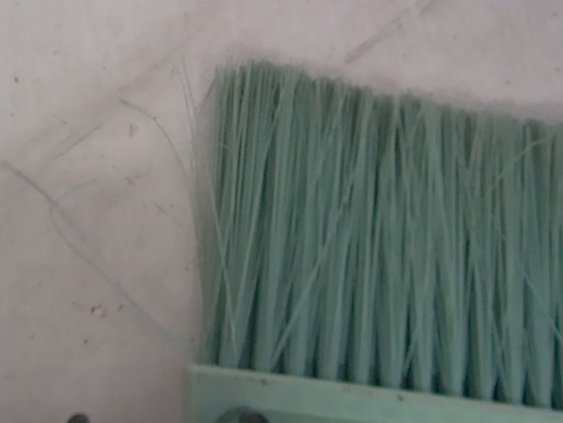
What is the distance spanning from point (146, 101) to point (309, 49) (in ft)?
0.147

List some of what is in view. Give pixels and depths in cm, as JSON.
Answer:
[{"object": "green brush", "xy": [468, 260], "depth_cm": 13.1}]

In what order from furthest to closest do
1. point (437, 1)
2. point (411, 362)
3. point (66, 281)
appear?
1. point (437, 1)
2. point (411, 362)
3. point (66, 281)

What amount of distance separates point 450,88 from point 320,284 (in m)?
0.063

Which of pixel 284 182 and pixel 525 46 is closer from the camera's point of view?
pixel 284 182

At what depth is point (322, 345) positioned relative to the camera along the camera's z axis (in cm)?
11.7

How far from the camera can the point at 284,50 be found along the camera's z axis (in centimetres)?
12.9

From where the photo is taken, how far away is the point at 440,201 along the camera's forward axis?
13.1 centimetres

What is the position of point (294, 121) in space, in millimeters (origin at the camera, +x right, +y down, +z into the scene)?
(2, -21, 125)

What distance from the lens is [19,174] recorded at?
0.101m

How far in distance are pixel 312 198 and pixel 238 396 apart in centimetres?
4.3

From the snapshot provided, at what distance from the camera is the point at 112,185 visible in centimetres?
10.8

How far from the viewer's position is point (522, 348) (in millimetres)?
133

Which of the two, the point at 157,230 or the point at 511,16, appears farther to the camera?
the point at 511,16

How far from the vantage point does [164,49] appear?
0.386 ft

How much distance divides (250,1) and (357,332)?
0.079 metres

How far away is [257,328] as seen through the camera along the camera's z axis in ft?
0.372

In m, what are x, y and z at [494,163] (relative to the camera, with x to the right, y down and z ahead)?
(0.051, -0.012, 0.140)
